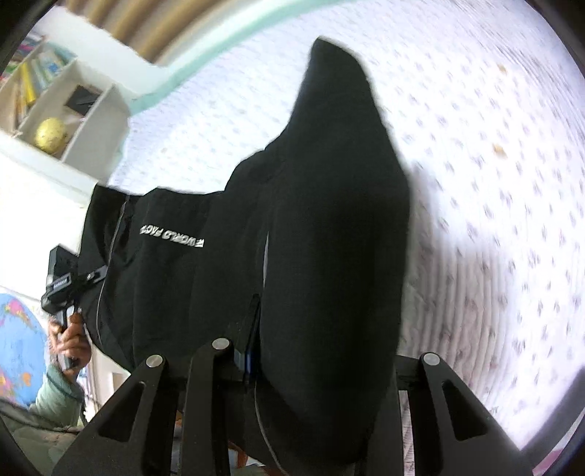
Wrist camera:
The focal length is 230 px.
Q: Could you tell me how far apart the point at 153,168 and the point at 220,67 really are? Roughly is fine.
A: Roughly 44 cm
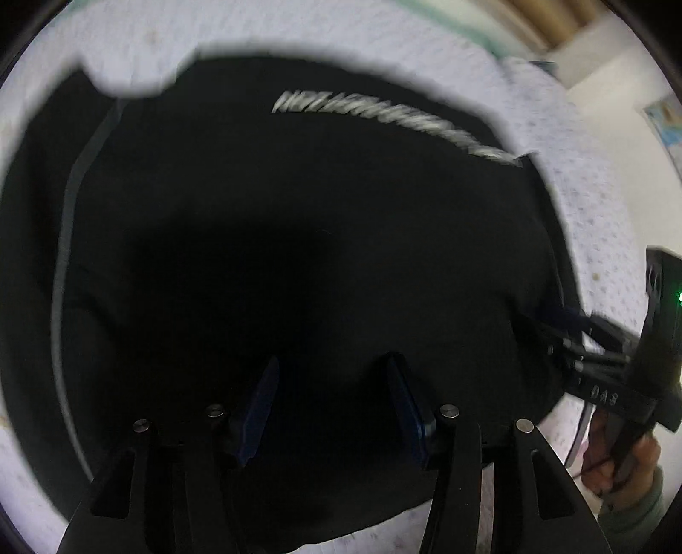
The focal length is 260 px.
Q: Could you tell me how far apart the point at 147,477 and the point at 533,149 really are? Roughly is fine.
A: Roughly 80 cm
